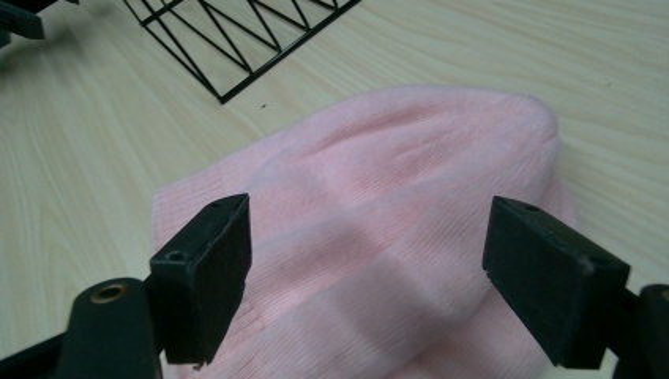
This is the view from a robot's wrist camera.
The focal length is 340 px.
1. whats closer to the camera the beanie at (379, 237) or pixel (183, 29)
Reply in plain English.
The beanie at (379, 237) is in front.
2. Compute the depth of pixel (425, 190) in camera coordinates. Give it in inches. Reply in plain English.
Maybe 6.1 inches.
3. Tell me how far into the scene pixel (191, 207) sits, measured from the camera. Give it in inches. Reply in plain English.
Roughly 8.2 inches.
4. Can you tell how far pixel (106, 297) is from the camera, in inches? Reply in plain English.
Maybe 2.5 inches.
